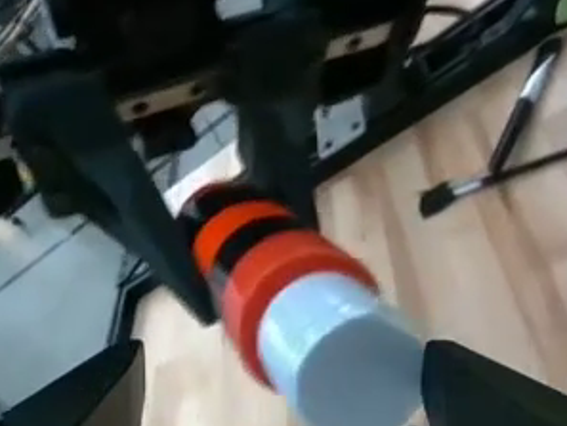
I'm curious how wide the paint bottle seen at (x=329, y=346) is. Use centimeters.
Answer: 3.0
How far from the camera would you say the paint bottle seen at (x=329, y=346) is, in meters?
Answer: 0.102
